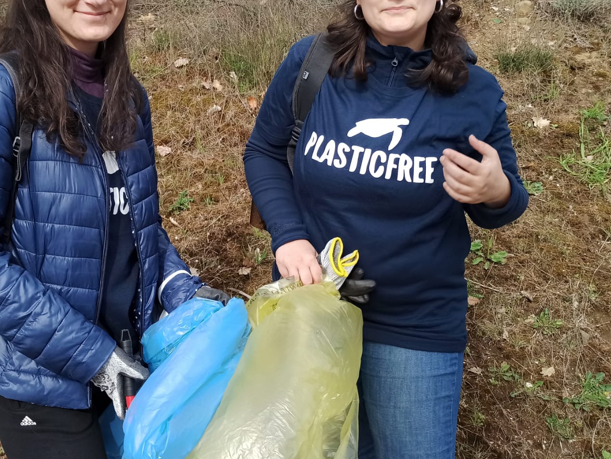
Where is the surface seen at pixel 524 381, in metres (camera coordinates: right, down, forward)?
(1.20, 0.83, 3.50)

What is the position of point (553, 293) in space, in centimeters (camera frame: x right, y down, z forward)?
(154, 39, 393)

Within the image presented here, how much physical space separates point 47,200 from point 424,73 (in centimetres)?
115

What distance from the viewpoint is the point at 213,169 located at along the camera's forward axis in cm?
464

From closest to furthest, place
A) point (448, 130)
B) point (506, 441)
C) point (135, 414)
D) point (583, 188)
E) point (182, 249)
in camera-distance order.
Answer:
point (135, 414)
point (448, 130)
point (506, 441)
point (182, 249)
point (583, 188)

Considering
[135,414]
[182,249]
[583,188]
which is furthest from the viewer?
[583,188]

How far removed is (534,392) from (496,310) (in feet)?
1.84

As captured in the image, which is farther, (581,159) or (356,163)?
(581,159)

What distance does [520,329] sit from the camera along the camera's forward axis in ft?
12.3

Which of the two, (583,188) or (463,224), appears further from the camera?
(583,188)

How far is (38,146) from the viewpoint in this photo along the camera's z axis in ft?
4.92

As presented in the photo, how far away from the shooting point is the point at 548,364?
3.59 meters

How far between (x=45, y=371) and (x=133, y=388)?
0.25m

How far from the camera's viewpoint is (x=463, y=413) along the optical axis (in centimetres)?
334

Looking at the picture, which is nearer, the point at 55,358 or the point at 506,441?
the point at 55,358

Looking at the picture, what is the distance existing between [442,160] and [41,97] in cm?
110

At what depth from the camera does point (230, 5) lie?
5770 millimetres

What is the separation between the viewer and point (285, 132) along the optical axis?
2029mm

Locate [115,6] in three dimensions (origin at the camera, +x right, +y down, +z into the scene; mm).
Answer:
(-565, -662, 1632)

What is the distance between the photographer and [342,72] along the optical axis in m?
1.86

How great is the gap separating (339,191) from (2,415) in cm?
118

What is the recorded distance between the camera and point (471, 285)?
156 inches

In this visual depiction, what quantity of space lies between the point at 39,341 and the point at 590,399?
300 centimetres
